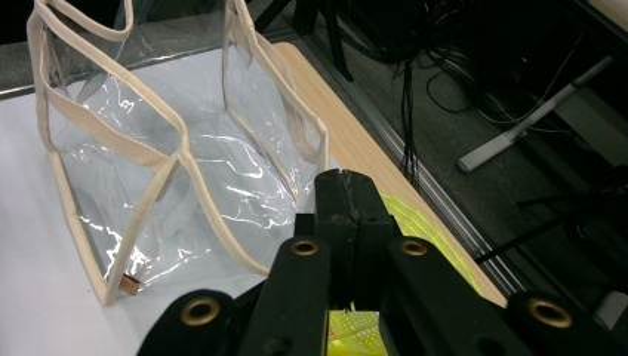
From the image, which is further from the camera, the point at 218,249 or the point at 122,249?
the point at 218,249

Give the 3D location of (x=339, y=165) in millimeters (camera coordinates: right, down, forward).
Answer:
(42, -20, 491)

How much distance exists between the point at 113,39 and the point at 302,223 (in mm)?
261

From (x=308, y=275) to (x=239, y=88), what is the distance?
433 mm

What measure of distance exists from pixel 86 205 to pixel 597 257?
1135 mm

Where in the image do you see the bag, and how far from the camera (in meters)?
(150, 149), 0.251 meters

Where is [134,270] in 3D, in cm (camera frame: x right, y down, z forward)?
(-19.3, 9.9, 34.5)

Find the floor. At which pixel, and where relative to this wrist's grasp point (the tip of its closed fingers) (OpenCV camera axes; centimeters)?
(431, 82), offset (59.7, -49.8, 152.0)

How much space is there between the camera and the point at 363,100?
57.83 inches

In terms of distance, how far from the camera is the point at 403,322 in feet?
0.229

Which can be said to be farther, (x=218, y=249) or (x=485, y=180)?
(x=485, y=180)

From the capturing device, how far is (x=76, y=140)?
0.388 m

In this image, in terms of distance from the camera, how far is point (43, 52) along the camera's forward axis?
0.258 metres

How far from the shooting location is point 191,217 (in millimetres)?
385

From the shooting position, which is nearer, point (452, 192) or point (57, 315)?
point (57, 315)

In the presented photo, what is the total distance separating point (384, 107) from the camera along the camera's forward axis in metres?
1.474

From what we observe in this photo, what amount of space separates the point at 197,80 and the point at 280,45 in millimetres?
194

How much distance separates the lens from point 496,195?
1.366m

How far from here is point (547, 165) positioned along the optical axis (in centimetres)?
152.6
